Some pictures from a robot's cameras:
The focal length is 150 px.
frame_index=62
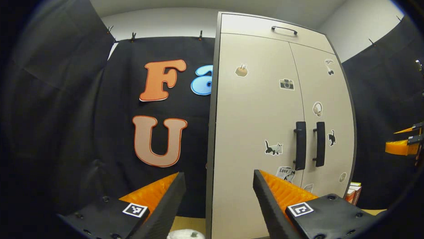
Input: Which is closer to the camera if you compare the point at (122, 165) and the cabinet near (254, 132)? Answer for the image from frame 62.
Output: The cabinet near (254, 132).
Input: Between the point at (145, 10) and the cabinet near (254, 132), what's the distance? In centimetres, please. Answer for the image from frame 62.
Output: 257 centimeters.
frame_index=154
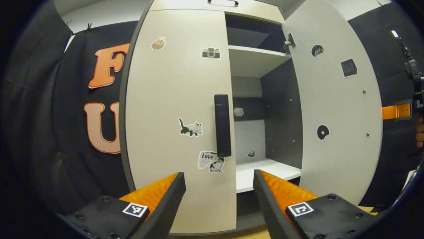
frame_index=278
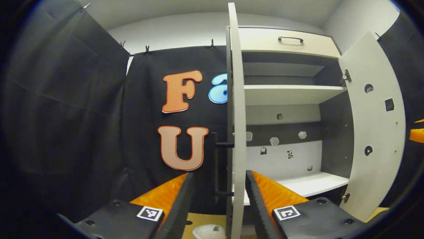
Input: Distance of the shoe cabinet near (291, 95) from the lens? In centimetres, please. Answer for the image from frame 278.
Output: 53 centimeters.
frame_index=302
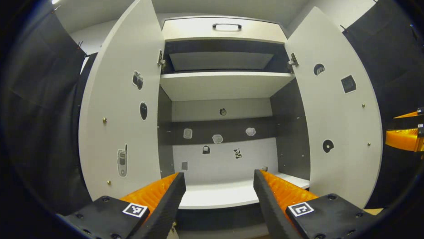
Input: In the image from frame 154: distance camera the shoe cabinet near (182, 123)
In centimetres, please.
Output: 31 centimeters.
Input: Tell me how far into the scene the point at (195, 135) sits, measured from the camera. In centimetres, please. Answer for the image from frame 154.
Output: 32 centimeters.
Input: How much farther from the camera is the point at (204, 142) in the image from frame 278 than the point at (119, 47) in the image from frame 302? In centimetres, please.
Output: 66 centimeters.
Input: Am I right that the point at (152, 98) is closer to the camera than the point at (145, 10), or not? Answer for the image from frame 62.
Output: Yes.
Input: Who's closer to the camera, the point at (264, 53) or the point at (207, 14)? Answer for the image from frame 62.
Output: The point at (264, 53).
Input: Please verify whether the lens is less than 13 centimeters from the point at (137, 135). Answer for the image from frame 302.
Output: No.
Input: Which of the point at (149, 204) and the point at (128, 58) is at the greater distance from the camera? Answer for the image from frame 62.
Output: The point at (128, 58).
